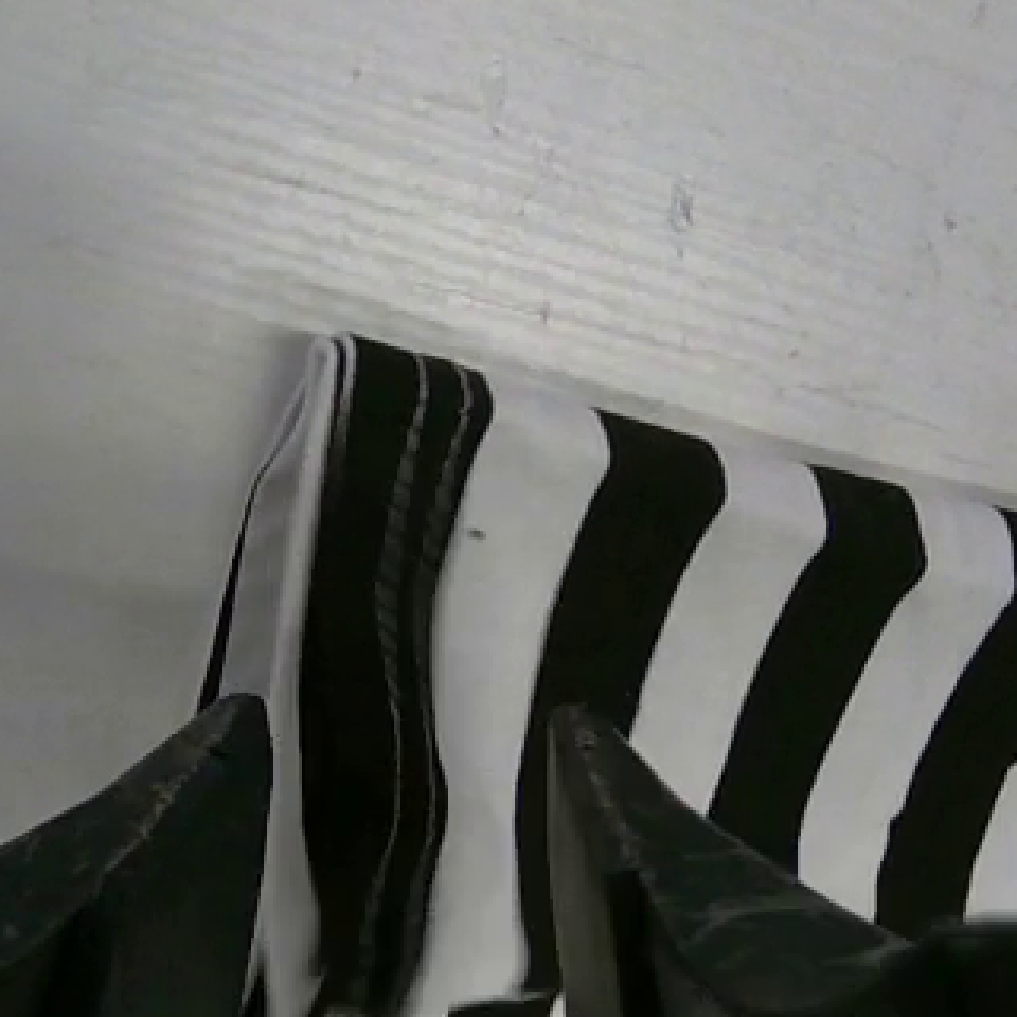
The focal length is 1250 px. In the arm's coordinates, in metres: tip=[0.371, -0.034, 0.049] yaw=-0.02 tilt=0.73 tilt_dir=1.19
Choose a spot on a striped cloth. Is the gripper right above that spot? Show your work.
Striped cloth: at (958, 707)
Spot straight below the gripper: (370, 693)
Gap right in the picture ≈ 0.105 m
Gap up in the picture ≈ -0.016 m
Picture right, in the arm's axes = (cos(yaw), sin(yaw)) = (cos(-0.02), sin(-0.02)) = (1.000, -0.020)
Picture up, in the arm's axes = (-sin(yaw), cos(yaw)) = (0.020, 1.000)
Move = gap right × picture right + gap up × picture up = 0.105 × (1.000, -0.020) + (-0.016) × (0.020, 1.000) = (0.105, -0.018) m
New position = tip + move = (0.371, -0.034) + (0.105, -0.018) = (0.476, -0.052) m
Distance to move = √(0.105² + (-0.018)²) = 0.107 m
Lined up (within 0.02 m)? 0.107 ≥ 0.02, so no
